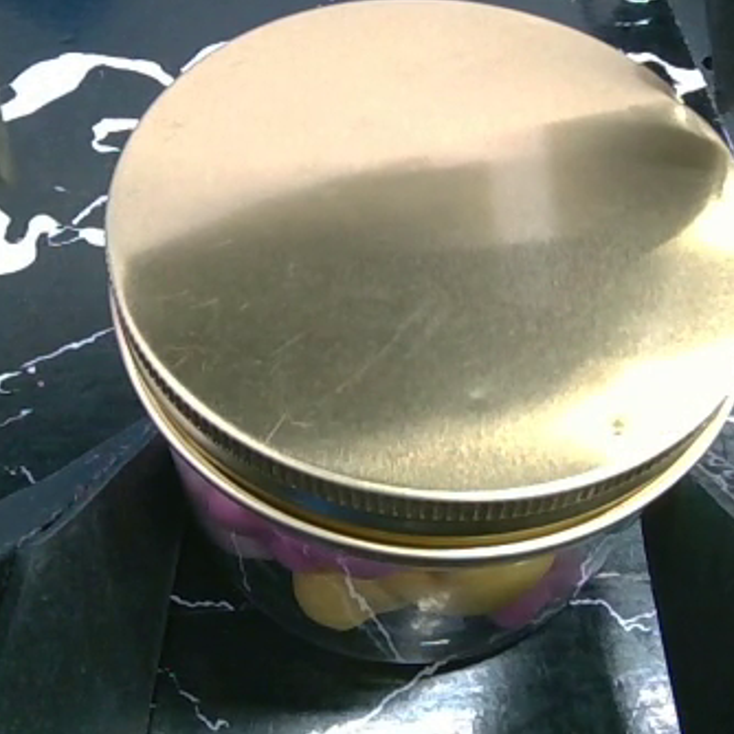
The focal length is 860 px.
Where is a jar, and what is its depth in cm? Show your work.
Pixel: (438, 260)
Opposite edges: (174, 85), (641, 509)
Apparent size = sqrt((641 - 174)**2 + (509 - 85)**2) = 631 px
Physical size ~ 7.9 cm
Distance = focal length * physical size / apparent size = 860 * 7.9 / 631 = 10.8 cm
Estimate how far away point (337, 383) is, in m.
0.090
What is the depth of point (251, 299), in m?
0.094
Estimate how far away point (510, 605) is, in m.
0.117
